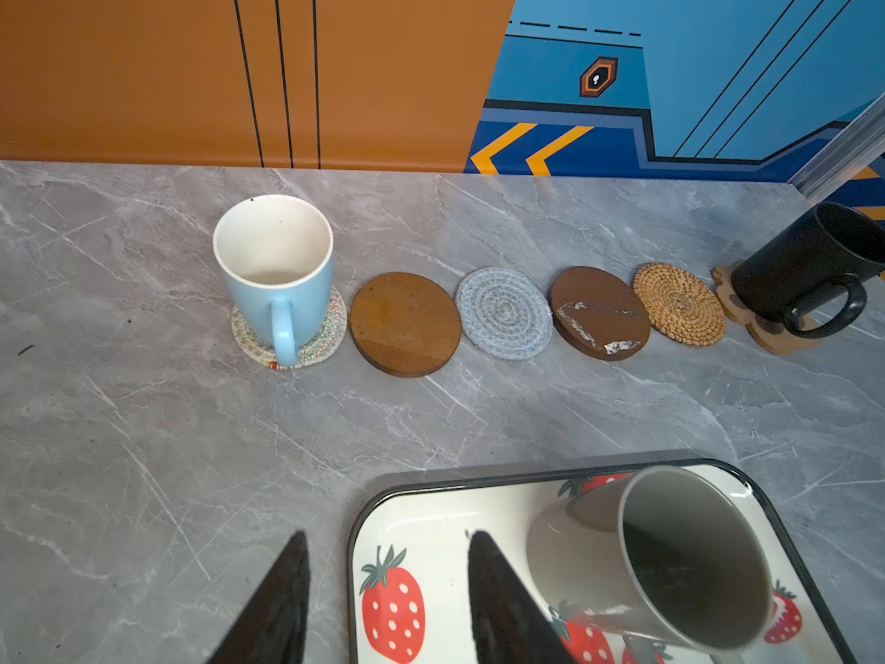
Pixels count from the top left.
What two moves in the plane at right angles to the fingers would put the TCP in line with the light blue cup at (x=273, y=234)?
91mm left, then 17mm up.

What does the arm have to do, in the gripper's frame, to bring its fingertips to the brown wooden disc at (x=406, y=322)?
19mm right, then 68mm down, then 276mm forward.

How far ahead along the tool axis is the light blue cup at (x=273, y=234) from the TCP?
251mm.

